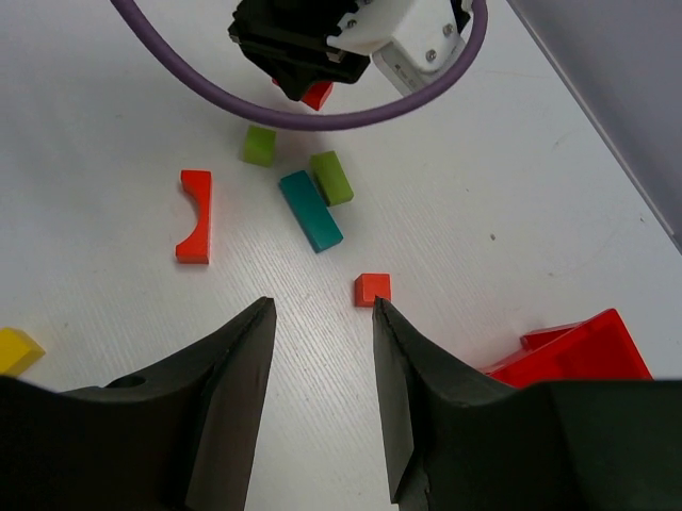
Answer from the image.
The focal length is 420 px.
If the photo is trimmed a little at a time from the bottom, which of the small red cube near (370,284) or the small green wooden cube near (325,165) gets cut off first? Answer in JSON.
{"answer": "the small red cube"}

If detections are sorted by top-left-origin y in descending order, which comes first, the small green wooden cube near (325,165) or the small red cube near (370,284)? Answer in JSON.
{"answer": "the small red cube"}

